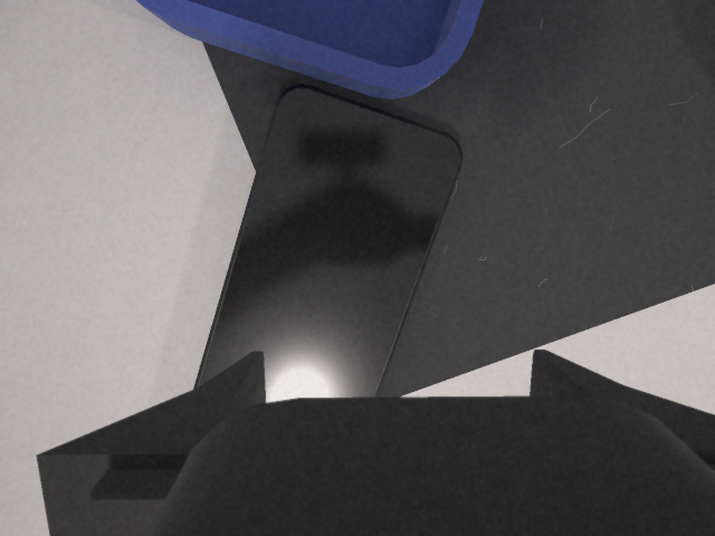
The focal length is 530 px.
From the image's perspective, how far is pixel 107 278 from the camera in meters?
0.219

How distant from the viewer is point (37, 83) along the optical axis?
203 mm

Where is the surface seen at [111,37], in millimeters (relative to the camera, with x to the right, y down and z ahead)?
(-92, -86, 200)

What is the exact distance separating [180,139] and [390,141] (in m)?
0.082

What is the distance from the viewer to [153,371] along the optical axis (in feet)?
0.749

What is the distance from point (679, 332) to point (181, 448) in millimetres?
228

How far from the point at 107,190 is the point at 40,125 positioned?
3.4 cm

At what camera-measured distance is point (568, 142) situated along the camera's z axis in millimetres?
213

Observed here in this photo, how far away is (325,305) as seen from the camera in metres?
0.215

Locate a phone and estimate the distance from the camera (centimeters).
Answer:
(331, 246), 21.0 centimeters

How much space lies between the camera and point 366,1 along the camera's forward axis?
19.7cm

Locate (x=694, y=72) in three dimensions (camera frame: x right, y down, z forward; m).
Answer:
(0.131, -0.076, 0.208)

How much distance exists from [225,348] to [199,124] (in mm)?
90

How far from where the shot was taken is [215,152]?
21.0cm

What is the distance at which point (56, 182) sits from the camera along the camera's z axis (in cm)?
21.1
